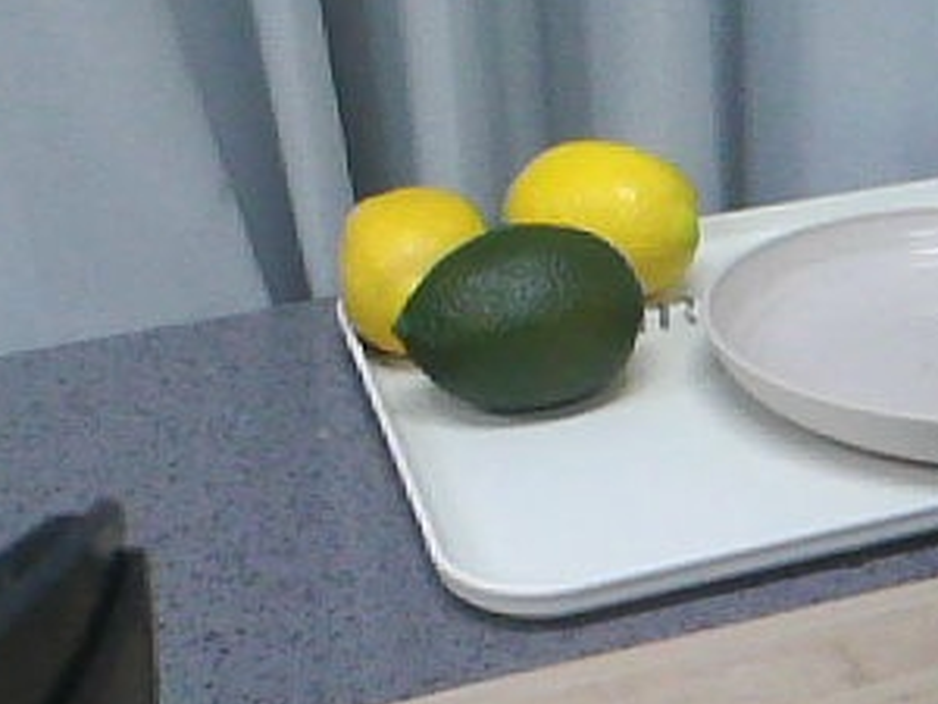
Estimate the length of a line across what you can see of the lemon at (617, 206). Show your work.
True size ≈ 7.6 cm
Edges: (531, 160), (694, 247)
Size in pixels = √((694 − 531)² + (247 − 160)²) = 185 px
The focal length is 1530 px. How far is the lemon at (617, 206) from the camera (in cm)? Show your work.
Distance from the camera = focal length × true size / size in pixels = 1530 × 7.6 / 185 = 62.9 cm
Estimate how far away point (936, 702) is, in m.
0.360
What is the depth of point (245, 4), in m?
0.648
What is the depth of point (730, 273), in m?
0.591
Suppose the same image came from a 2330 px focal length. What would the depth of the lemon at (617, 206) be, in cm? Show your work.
Distance from the camera = focal length × true size / size in pixels = 2330 × 7.6 / 185 = 95.7 cm
